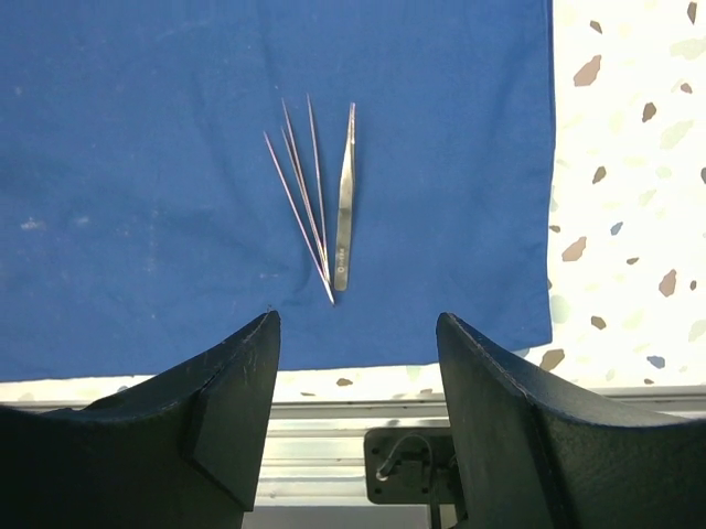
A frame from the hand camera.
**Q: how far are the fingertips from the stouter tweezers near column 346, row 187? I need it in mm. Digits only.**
172

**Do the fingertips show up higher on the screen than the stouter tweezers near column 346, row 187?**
no

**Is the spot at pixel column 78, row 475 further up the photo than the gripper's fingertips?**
no

